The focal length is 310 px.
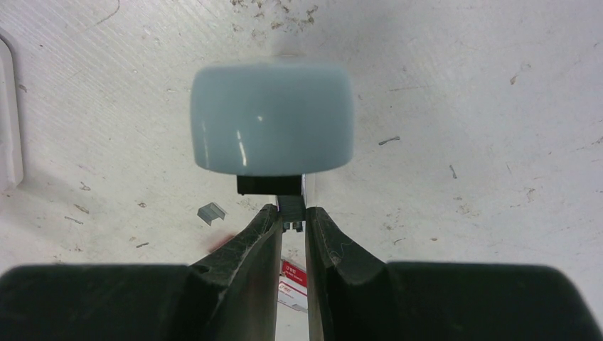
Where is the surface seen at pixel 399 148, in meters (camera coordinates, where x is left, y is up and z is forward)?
(-0.061, 0.013, 0.187)

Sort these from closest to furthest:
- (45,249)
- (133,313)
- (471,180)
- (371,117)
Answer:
1. (133,313)
2. (371,117)
3. (471,180)
4. (45,249)

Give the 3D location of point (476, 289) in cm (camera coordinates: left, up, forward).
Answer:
(-1.8, -1.2, 3.2)

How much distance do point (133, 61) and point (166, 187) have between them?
8.5 cm

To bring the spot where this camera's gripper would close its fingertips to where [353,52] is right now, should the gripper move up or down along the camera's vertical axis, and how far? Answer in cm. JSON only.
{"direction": "up", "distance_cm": 7.5}

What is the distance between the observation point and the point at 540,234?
0.242 meters

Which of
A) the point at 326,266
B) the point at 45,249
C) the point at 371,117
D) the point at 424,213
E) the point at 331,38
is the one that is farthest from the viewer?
the point at 45,249

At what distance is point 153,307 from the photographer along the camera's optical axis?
0.099ft

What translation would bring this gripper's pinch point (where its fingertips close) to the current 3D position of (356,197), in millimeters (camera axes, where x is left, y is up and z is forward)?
(-43, -1, 65)

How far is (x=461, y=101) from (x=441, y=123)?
1.5 centimetres

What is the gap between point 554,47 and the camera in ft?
0.486

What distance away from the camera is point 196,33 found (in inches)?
5.64

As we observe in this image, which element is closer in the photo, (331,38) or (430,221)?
(331,38)

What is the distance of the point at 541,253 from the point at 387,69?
22.7 cm

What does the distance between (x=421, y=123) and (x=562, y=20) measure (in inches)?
2.96

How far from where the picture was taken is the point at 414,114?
172mm

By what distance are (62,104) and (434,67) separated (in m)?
0.198

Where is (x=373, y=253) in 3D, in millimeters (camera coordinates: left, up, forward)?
(-62, -69, 255)

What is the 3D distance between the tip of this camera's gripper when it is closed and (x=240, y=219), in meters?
0.089

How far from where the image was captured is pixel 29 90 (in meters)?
0.161

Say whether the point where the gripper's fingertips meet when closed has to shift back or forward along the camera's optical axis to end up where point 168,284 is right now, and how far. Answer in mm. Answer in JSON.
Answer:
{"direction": "back", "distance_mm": 118}

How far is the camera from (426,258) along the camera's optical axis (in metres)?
0.261

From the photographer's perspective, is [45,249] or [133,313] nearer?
[133,313]

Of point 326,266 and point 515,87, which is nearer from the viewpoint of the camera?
point 326,266

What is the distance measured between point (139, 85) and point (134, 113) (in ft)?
0.059

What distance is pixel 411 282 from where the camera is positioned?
0.032m

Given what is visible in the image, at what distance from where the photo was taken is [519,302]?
0.101 ft
